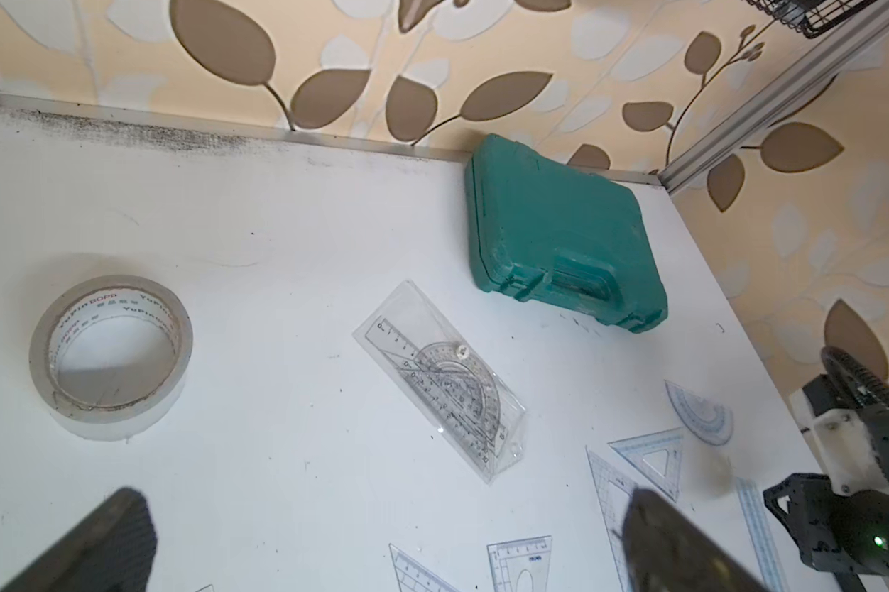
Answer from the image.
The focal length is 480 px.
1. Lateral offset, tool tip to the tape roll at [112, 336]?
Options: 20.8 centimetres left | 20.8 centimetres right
20.8 centimetres left
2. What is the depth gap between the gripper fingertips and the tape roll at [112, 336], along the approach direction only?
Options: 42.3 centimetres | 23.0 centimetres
23.0 centimetres
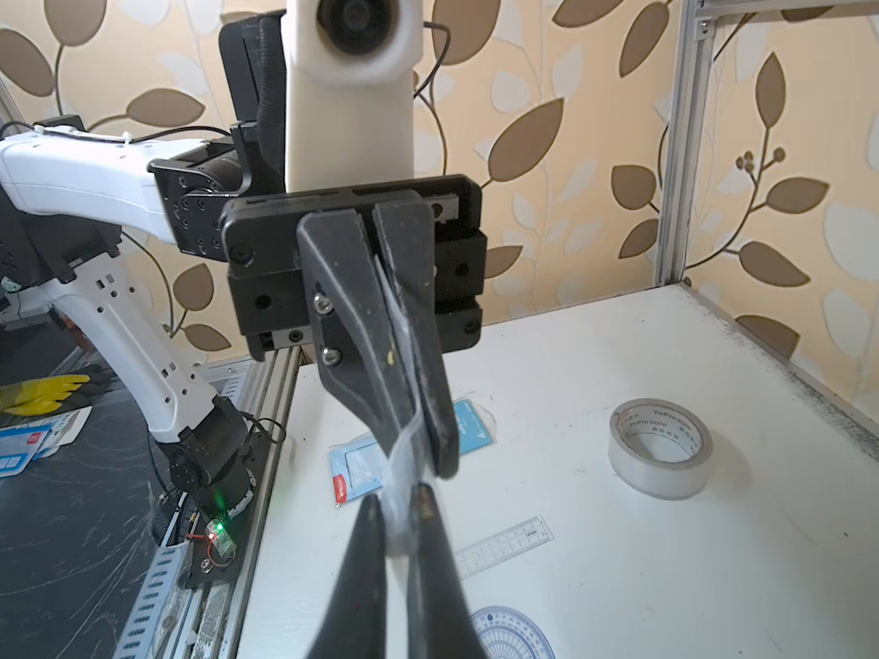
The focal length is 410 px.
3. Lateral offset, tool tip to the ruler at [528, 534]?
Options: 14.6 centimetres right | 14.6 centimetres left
14.6 centimetres right
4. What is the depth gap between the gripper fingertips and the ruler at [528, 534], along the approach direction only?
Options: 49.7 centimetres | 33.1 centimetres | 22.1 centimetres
22.1 centimetres
